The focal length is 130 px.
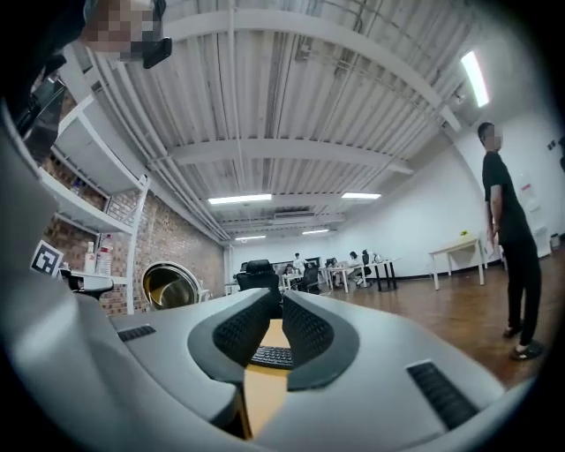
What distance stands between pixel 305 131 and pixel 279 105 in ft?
1.895

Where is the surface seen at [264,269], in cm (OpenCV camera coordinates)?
(-22.3, 60.5, 175.2)

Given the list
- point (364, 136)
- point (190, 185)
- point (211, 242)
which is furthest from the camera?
point (211, 242)

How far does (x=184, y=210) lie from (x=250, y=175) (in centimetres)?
165.3

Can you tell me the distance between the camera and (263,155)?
5.822 feet

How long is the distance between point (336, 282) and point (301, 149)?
4.175 meters

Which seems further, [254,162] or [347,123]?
[254,162]

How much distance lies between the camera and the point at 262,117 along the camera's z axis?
1479mm

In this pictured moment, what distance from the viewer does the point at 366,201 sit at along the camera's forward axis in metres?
3.585

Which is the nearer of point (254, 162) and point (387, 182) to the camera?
point (254, 162)

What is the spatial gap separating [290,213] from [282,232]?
0.958m

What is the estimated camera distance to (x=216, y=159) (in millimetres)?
1687

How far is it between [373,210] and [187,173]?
15.973ft

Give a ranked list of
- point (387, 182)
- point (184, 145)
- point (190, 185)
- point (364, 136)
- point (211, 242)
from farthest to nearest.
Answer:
point (211, 242) → point (387, 182) → point (190, 185) → point (364, 136) → point (184, 145)

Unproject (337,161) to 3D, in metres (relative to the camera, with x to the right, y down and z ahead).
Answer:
(1.139, -1.268, 2.412)

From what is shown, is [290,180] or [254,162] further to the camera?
[290,180]

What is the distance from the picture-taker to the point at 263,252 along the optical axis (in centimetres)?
458.0

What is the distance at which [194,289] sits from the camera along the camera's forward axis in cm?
22.1

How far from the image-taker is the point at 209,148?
1613mm

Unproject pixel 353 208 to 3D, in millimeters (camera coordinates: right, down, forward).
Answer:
(2572, -580, 4359)

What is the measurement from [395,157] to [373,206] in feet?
5.835

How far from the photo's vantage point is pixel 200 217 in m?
3.027

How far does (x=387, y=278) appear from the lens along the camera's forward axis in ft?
9.149
